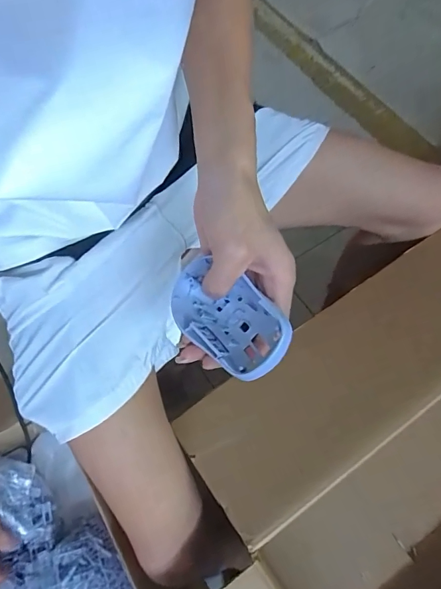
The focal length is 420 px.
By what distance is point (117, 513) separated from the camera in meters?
0.416

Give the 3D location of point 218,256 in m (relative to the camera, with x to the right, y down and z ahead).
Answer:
(-0.002, -0.026, 0.295)

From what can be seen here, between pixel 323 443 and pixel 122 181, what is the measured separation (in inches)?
11.70

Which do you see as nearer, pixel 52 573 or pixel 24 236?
pixel 24 236

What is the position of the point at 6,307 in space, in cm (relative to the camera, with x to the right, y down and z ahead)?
(-21.9, 1.4, 42.0)

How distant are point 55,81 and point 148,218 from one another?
18.7 cm

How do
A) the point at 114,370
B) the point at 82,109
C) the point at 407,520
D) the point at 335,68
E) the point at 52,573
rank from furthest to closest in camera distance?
the point at 335,68 → the point at 407,520 → the point at 52,573 → the point at 114,370 → the point at 82,109

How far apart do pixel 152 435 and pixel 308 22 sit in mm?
1673

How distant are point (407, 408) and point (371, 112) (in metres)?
1.226

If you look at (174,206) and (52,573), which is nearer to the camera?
(174,206)

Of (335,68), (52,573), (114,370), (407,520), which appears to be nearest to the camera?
(114,370)

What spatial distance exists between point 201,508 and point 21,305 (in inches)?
11.04

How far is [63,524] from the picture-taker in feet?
1.924

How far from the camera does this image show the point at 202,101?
0.338 metres

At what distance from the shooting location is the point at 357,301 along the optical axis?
625mm

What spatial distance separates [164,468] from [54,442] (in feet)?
0.923

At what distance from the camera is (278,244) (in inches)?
11.97

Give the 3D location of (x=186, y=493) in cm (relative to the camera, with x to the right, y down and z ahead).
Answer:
(-3.7, 21.1, 42.6)

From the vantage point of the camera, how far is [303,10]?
1623mm

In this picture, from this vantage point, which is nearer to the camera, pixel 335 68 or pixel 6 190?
pixel 6 190

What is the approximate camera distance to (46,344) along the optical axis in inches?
16.23

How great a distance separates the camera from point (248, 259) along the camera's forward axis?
297 millimetres

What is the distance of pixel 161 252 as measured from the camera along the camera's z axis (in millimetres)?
466
